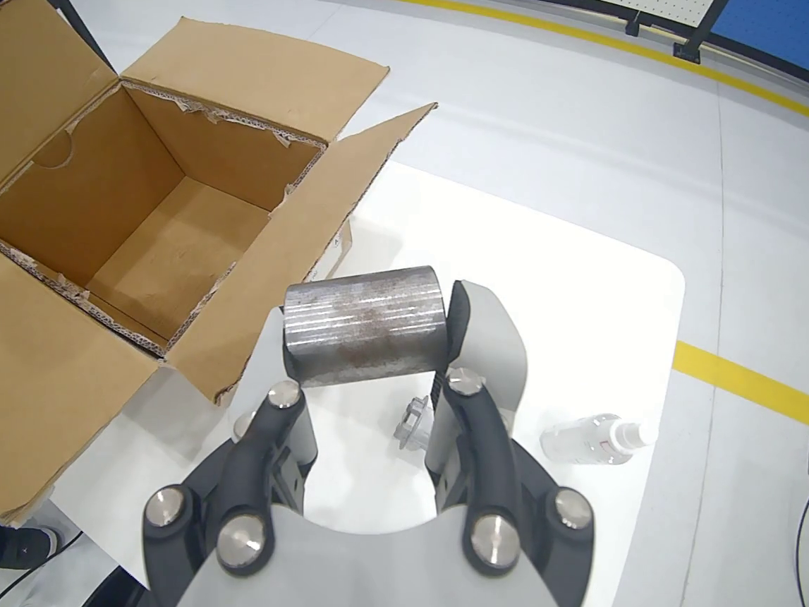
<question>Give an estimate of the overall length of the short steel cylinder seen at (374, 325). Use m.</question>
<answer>0.048</answer>
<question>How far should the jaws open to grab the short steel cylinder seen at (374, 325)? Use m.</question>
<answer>0.033</answer>
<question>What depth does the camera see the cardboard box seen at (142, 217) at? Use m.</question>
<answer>0.484</answer>
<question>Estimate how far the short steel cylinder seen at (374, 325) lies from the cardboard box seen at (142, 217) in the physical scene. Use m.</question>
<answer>0.527</answer>
